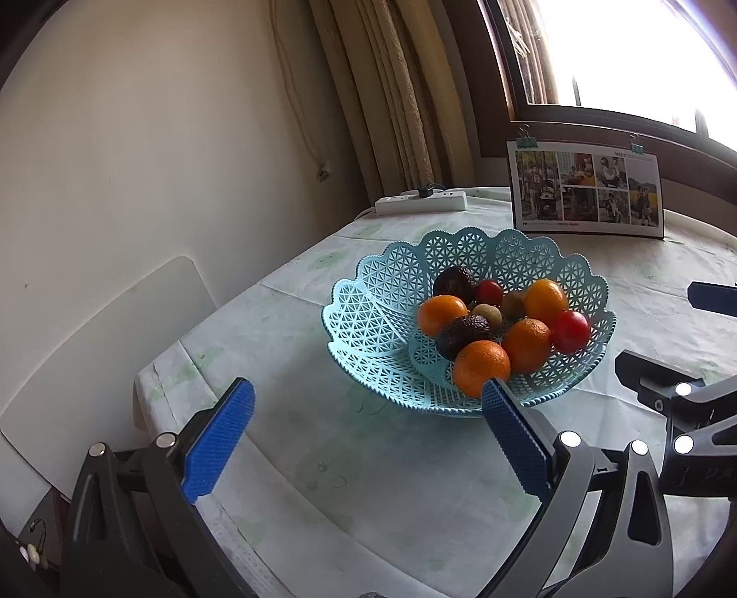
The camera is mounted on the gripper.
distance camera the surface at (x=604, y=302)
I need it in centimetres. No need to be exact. around 14 cm
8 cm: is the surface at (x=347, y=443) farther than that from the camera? yep
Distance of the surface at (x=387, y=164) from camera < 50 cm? nope
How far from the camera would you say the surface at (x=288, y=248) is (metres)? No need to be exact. around 0.79 m
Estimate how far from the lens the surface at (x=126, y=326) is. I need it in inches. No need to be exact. around 19 in
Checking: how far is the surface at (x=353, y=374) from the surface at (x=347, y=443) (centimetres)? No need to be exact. around 6 cm
